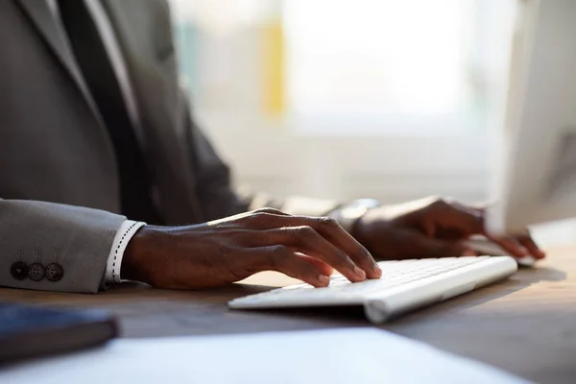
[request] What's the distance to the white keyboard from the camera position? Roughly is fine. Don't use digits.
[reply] Ninety centimetres.
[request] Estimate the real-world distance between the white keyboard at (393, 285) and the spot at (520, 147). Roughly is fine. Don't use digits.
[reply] Fourteen centimetres.
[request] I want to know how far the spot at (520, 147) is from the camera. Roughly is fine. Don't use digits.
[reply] Eighty-nine centimetres.
